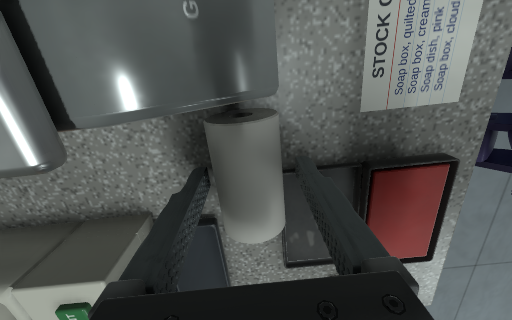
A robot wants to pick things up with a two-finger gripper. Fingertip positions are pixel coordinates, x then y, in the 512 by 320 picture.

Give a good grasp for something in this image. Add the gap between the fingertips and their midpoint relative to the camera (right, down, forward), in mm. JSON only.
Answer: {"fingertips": [[204, 174], [294, 165]], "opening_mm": 69, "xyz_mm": [-5, 8, 165]}

